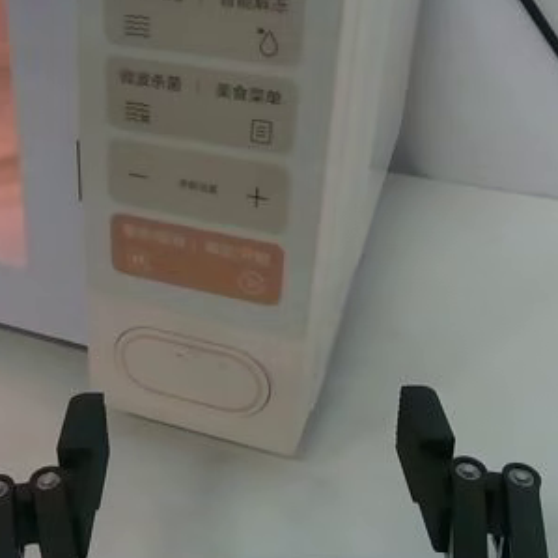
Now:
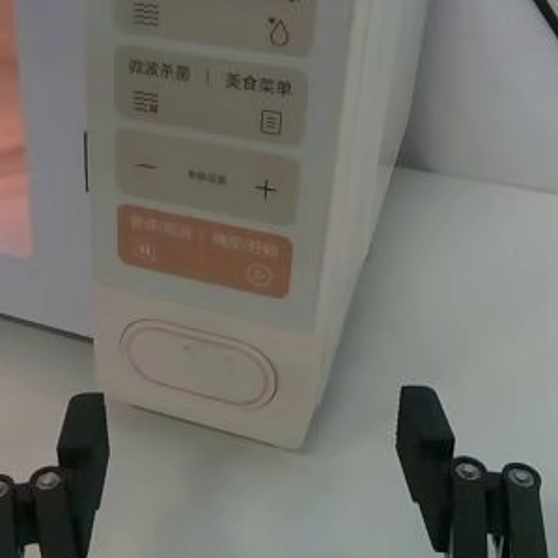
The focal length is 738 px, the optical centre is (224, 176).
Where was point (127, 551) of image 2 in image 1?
[127, 554]
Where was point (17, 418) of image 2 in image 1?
[13, 427]
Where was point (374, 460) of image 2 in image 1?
[368, 465]
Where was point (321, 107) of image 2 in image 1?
[311, 116]
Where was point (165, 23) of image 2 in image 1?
[155, 34]
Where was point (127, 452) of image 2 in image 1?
[124, 458]
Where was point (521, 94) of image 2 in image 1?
[513, 99]
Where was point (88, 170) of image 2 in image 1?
[81, 180]
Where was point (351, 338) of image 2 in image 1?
[345, 344]
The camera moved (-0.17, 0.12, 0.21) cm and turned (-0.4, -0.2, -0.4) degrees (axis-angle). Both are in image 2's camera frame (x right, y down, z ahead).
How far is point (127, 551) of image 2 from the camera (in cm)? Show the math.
Same point in image 1: (127, 554)
Lens distortion: small
Corrected for the turn = (127, 554) rotated by (0.4, 0.2, 0.4) degrees = (127, 547)
Shift in y = 547 - 551 = -4 px, too small to triangulate
Depth: about 23.7 cm
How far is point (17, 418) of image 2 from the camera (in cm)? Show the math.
Same point in image 1: (13, 427)
Lens distortion: small
Corrected for the turn = (13, 427) rotated by (0.4, 0.2, 0.4) degrees = (15, 420)
Shift in x = 15 - 17 = -2 px, too small to triangulate
Depth: about 28.7 cm
